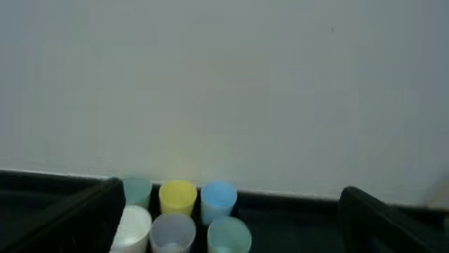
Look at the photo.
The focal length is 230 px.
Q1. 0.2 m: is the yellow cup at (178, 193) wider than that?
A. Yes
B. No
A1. B

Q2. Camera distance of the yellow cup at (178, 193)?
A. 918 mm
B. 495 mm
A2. B

